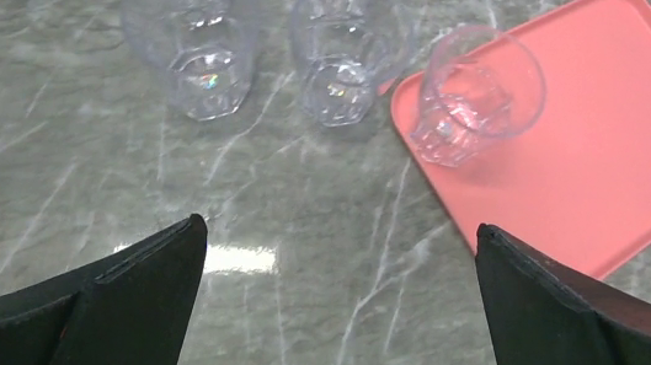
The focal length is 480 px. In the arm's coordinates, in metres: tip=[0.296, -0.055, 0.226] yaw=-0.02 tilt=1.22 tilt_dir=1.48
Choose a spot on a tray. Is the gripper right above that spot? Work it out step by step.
Tray: at (635, 141)
Where the gripper would land: (292, 294)
Error right in the picture ≈ 0.303 m
Error up in the picture ≈ 0.145 m
Picture right, in the arm's axes = (cos(yaw), sin(yaw)) = (cos(-0.02), sin(-0.02)) = (1.000, -0.020)
Picture up, in the arm's axes = (-sin(yaw), cos(yaw)) = (0.020, 1.000)
Move = error right × picture right + error up × picture up = 0.303 × (1.000, -0.020) + 0.145 × (0.020, 1.000) = (0.306, 0.139) m
Target = tip + move = (0.296, -0.055) + (0.306, 0.139) = (0.602, 0.084) m
Length of the move = √(0.306² + 0.139²) = 0.336 m
Lined up (within 0.02 m)? 0.336 ≥ 0.02, so no
